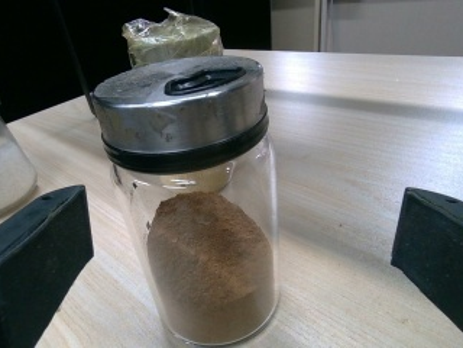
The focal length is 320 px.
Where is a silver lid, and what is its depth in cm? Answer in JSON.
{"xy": [175, 105], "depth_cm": 7.9}
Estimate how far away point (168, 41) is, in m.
0.167
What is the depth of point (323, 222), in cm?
18.9
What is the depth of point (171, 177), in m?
0.090
